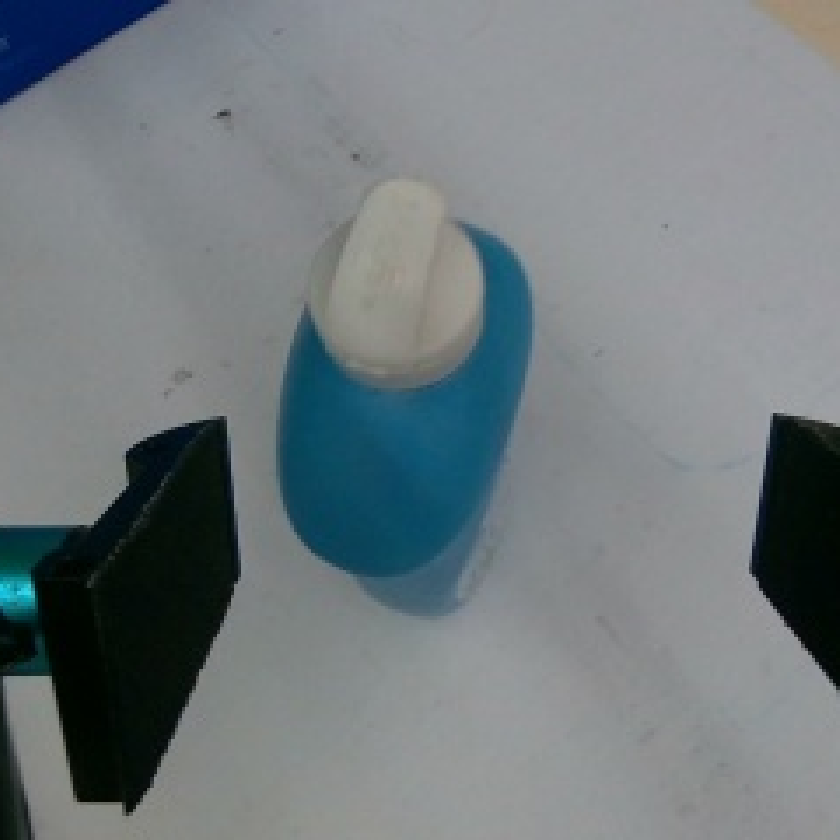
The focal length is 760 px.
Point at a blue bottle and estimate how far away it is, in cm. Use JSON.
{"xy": [407, 358], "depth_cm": 14.1}
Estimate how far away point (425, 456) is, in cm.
15.5
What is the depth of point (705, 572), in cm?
30.2
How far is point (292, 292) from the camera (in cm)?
35.5
